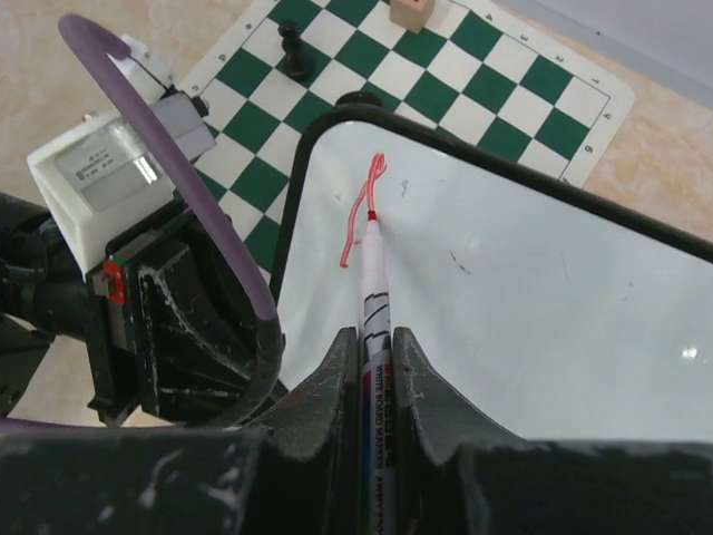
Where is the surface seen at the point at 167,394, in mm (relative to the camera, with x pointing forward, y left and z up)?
(237, 90, -61)

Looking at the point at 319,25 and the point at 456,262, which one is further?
the point at 319,25

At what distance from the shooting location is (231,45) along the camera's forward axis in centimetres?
43.4

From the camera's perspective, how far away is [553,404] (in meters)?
0.191

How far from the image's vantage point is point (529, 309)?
0.571 feet

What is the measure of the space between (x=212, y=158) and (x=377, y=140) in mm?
283

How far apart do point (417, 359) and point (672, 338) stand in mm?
108

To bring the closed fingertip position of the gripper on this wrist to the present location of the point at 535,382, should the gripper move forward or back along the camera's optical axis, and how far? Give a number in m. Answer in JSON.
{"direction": "forward", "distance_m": 0.040}

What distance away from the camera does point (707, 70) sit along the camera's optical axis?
0.402 meters

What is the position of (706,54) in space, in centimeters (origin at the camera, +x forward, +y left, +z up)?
(39.0, -30.3, 18.5)

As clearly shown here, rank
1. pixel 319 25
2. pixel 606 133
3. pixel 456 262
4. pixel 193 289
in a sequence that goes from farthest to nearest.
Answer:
pixel 319 25 > pixel 606 133 > pixel 193 289 > pixel 456 262

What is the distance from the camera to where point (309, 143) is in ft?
0.565

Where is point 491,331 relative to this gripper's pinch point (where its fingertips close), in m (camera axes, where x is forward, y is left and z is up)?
(0.036, -0.045, -0.003)

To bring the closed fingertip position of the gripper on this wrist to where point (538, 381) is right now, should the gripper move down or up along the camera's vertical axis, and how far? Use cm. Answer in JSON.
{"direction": "down", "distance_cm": 2.4}

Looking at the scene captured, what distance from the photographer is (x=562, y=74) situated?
0.414 metres

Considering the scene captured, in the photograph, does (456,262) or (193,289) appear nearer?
(456,262)

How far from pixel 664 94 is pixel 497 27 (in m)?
0.161

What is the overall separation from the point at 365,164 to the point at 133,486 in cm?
14.7

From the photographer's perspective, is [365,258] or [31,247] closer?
[365,258]

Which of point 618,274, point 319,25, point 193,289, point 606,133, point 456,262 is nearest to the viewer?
point 618,274

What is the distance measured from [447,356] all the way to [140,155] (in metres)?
0.140

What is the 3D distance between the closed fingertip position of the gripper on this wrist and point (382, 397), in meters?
0.037

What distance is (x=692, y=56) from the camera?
0.399m

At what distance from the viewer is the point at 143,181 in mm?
186

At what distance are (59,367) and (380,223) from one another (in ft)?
1.059

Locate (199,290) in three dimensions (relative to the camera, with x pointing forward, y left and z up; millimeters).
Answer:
(220, 69, -10)

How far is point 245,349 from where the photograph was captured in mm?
239
